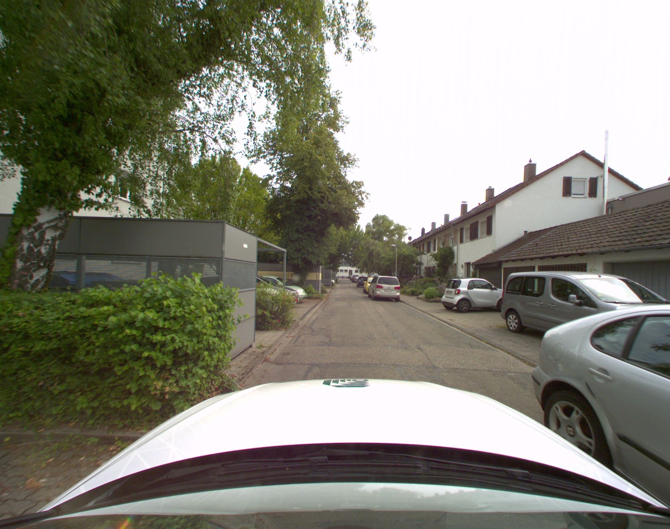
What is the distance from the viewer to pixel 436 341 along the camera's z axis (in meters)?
6.66

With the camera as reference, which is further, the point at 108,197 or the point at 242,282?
the point at 242,282

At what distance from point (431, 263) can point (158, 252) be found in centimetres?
2856

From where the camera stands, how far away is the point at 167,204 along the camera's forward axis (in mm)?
6599

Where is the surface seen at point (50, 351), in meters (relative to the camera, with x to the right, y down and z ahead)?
(-2.74, 0.83, 2.75)

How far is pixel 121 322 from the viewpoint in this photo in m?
2.69

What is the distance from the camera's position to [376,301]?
1734cm

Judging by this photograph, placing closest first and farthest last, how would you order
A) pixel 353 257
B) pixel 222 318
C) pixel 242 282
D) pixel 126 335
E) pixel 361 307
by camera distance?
pixel 126 335 < pixel 222 318 < pixel 242 282 < pixel 361 307 < pixel 353 257

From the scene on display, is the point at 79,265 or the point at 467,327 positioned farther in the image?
the point at 467,327

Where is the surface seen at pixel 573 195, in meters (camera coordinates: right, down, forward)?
(17.19, -4.91, 19.83)

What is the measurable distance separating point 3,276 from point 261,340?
4069 mm

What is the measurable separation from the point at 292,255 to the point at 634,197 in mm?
19471

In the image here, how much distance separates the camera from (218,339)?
3.36 meters

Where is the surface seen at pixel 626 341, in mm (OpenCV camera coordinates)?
(2063, 539, 1905)

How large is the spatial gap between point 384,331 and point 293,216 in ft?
41.2

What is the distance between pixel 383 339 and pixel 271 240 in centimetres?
2166

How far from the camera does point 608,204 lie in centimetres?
1621

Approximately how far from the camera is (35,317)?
2889 mm

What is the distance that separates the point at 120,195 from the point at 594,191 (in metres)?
22.8

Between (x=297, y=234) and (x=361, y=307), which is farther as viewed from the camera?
(x=297, y=234)

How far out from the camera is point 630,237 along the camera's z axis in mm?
8088

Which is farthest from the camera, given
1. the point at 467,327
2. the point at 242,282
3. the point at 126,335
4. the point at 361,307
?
the point at 361,307

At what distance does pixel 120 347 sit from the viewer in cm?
276
